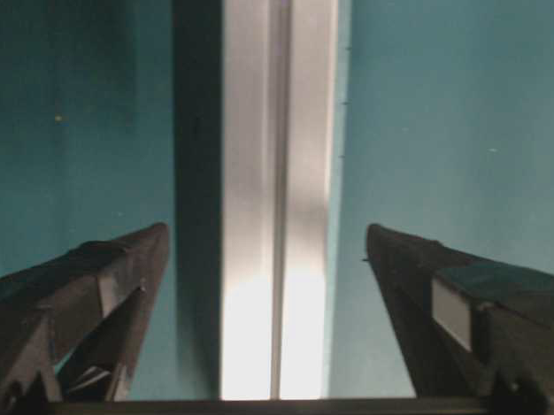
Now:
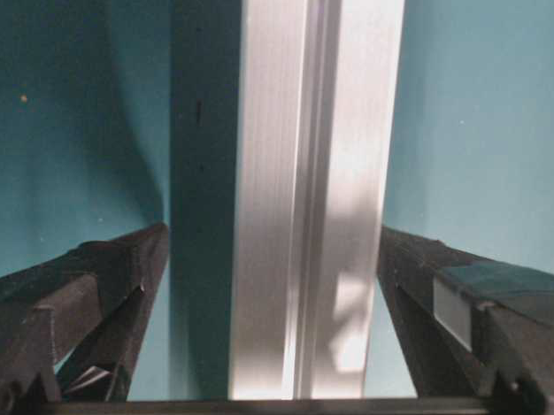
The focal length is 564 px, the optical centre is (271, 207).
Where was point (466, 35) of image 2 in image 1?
[403, 60]
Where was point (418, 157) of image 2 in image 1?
[368, 157]
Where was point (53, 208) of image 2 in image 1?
[79, 204]
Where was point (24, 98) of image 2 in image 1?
[58, 118]
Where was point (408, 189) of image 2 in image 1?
[362, 183]
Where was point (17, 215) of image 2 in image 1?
[50, 210]
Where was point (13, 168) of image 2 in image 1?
[47, 173]
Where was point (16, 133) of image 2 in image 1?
[49, 145]
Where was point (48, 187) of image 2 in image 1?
[75, 187]
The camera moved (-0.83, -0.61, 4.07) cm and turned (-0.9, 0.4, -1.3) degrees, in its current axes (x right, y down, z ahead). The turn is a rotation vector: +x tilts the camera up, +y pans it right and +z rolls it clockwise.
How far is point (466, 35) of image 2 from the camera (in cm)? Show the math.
In image 1: (403, 60)
Lens distortion: small
Corrected for the turn = (403, 60) rotated by (0.9, -0.4, 1.3) degrees = (403, 54)
Parallax in x = 403 - 466 = -63 px
Pixels from centre = 403 - 271 = 132 px
Depth = (focal length * move right - pixels from centre * move ahead) / parallax = (564 * (-0.83) - 132 * 4.07) / (-63) = (-468.12 - 537.24) / (-63) = -1005.36 / (-63) = 16.0 cm
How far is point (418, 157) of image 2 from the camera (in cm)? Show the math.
In image 1: (368, 157)
Lens distortion: small
Corrected for the turn = (368, 157) rotated by (0.9, -0.4, 1.3) degrees = (365, 150)
Parallax in x = 365 - 418 = -53 px
Pixels from centre = 365 - 271 = 94 px
Depth = (focal length * move right - pixels from centre * move ahead) / parallax = (564 * (-0.83) - 94 * 4.07) / (-53) = (-468.12 - 382.58) / (-53) = -850.7 / (-53) = 16.1 cm
